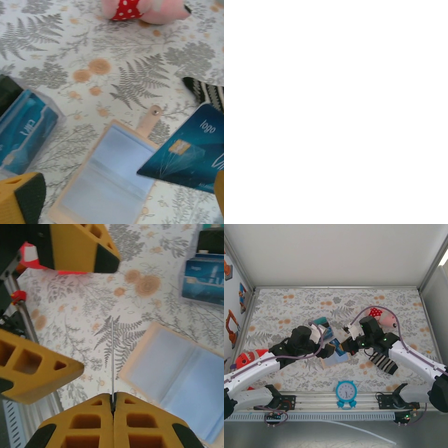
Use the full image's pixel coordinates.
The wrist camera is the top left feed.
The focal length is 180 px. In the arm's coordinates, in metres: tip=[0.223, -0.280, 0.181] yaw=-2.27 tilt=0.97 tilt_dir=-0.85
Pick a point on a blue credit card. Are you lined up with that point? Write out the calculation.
Blue credit card: pixel (197, 156)
Where the gripper would land if it went straight down: (101, 201)
Gap right in the image ≈ 0.041 m
Gap up in the image ≈ 0.013 m
Image right, in the arm's axes = (cos(yaw), sin(yaw)) = (cos(-2.27), sin(-2.27)) = (-0.644, -0.765)
Image up, in the arm's axes = (-sin(yaw), cos(yaw)) = (0.765, -0.644)
Move = gap right × image right + gap up × image up = 0.041 × (-0.644, -0.765) + 0.013 × (0.765, -0.644) = (-0.016, -0.040) m
Target = tip + move = (0.223, -0.280) + (-0.016, -0.040) = (0.207, -0.320) m
Distance to move = √((-0.016)² + (-0.040)²) = 0.043 m
Lined up (within 0.02 m)? 0.043 ≥ 0.02, so no
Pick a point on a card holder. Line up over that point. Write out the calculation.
Card holder: pixel (101, 184)
Where the gripper would land if it went straight down: (101, 201)
Gap right in the image ≈ -0.001 m
Gap up in the image ≈ 0.020 m
Image right, in the arm's axes = (cos(yaw), sin(yaw)) = (cos(-2.27), sin(-2.27)) = (-0.644, -0.765)
Image up, in the arm's axes = (-sin(yaw), cos(yaw)) = (0.765, -0.644)
Move = gap right × image right + gap up × image up = -0.001 × (-0.644, -0.765) + 0.020 × (0.765, -0.644) = (0.016, -0.012) m
Target = tip + move = (0.223, -0.280) + (0.016, -0.012) = (0.239, -0.292) m
Distance to move = √(0.016² + (-0.012)²) = 0.02000 m
Lined up to begin with (within 0.02 m)? 0.02000 ≥ 0.02, so no
